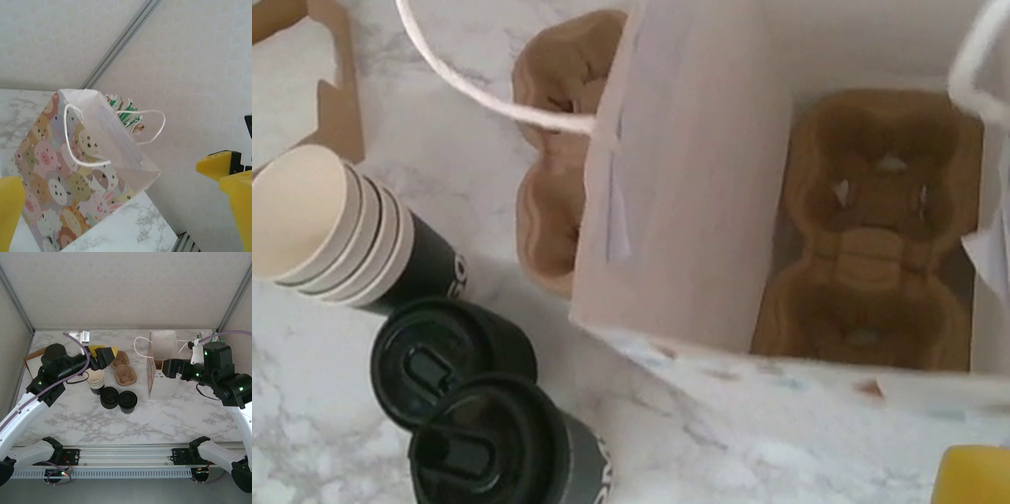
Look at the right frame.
[INFO] tool-frame planar end effector move to the bag located at column 727, row 38 (meters; count left and up as positive): (-0.062, 0.008)
[INFO] L/R offset from the fingertips to the lidded coffee located at column 497, row 465 (meters; count left as positive): 0.044
[INFO] TCP to the bag located at column 727, row 38 along tool axis (meters): 0.250
